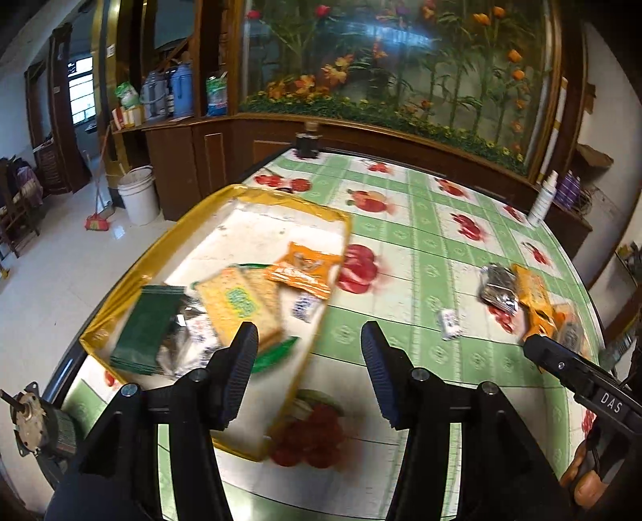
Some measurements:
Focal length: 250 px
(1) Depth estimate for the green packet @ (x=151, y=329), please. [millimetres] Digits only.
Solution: 171
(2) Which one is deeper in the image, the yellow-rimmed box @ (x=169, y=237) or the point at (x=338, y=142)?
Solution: point at (x=338, y=142)
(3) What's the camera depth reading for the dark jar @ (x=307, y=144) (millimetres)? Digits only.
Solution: 564
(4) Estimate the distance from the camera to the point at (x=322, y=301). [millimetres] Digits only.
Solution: 244
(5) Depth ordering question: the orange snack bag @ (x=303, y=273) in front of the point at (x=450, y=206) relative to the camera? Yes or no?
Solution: yes
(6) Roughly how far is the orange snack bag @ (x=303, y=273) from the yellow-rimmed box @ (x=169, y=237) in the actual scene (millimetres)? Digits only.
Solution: 160
